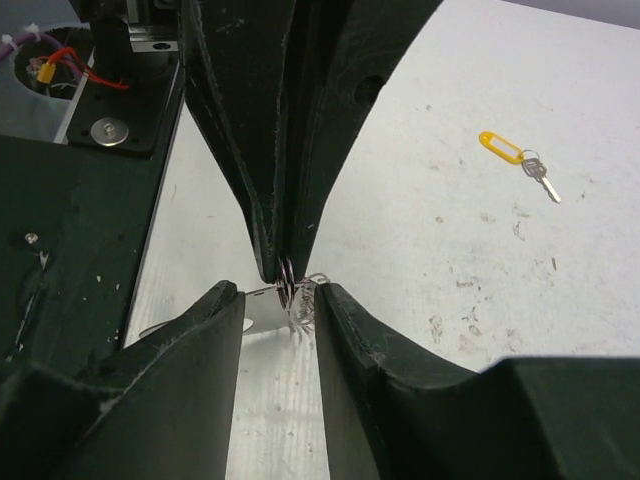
If the yellow-tagged key @ (x=493, y=142) is the target, is a leftward correction in the camera view the wrong move?
Options: yes | no
yes
Which way should I slide the crop box to centre the silver key @ (x=534, y=169), right or left?
Options: right | left
right
